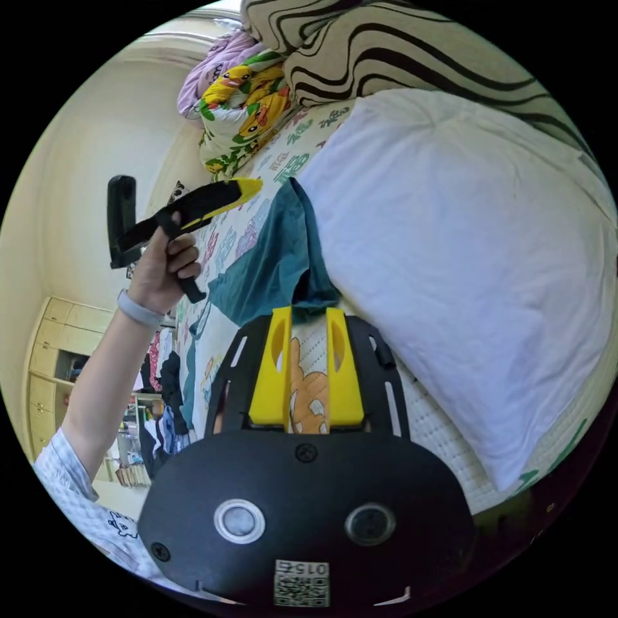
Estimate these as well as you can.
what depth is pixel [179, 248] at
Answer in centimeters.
17.5 cm.

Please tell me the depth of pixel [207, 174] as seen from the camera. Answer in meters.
1.263 m.

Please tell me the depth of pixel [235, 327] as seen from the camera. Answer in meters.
0.349 m.

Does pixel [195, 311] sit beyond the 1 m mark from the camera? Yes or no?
No.

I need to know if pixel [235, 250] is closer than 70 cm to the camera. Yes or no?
Yes.

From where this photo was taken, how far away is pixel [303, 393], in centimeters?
21.2 cm.

